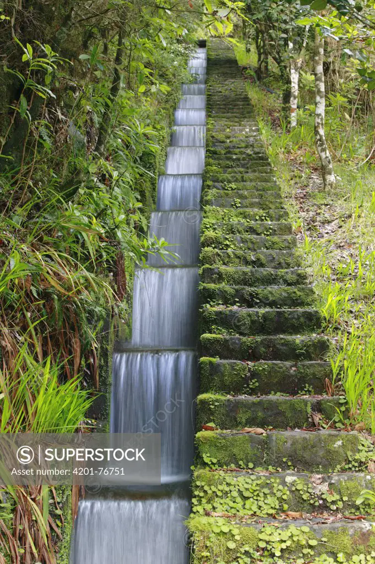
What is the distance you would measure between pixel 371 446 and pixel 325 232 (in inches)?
111

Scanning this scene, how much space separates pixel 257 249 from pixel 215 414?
74.1 inches

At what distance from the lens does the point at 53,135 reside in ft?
11.7

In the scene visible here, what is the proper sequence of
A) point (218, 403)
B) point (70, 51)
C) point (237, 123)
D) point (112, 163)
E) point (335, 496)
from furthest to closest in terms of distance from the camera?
point (237, 123) → point (112, 163) → point (70, 51) → point (218, 403) → point (335, 496)

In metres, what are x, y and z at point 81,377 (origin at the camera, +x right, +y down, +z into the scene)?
(-0.77, 0.70, 3.34)

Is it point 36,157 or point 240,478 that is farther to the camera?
point 36,157

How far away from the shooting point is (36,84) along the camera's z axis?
302 cm

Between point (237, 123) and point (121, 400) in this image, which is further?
point (237, 123)

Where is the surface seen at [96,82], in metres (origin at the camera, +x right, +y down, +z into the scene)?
(-0.83, -1.80, 4.12)

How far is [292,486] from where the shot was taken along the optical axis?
269 centimetres

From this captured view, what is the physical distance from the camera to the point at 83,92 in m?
3.70

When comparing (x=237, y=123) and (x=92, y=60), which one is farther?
(x=237, y=123)

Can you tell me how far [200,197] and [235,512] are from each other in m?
4.38

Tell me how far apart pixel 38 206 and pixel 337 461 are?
2753mm

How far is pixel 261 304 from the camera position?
3.85m

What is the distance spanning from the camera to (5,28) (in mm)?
3268

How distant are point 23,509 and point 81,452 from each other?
863 mm

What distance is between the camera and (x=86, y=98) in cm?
378

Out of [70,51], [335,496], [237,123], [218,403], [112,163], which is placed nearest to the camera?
[335,496]

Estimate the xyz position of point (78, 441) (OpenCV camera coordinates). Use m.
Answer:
(-0.73, 1.07, 3.07)

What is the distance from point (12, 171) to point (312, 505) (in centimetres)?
286

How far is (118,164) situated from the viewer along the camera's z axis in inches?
179

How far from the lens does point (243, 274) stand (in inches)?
162
